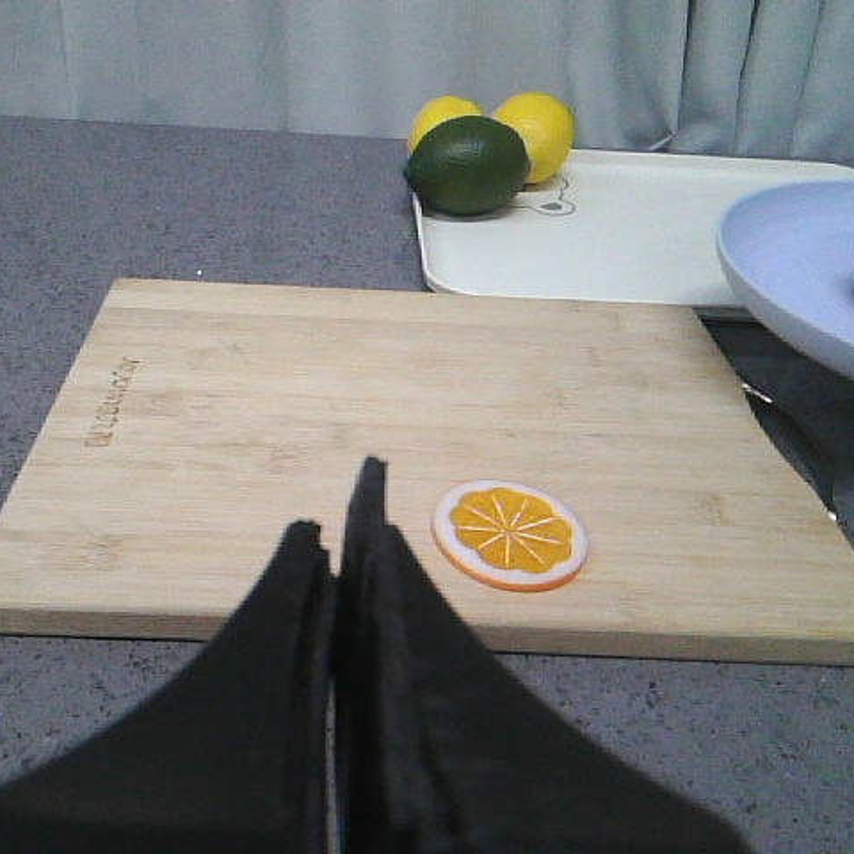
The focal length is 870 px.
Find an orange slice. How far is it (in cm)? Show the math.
Position in the image: (511, 534)
Endpoints: (435, 511), (585, 561)
Size in pixels = sqrt((585 - 435)^2 + (561 - 511)^2) = 158 px
Real size: about 5.8 cm
Depth = focal length * real size / size in pixels = 870 * 5.8 / 158 = 31.9 cm
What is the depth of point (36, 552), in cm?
31.5
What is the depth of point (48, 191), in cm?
63.0
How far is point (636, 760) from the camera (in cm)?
27.7
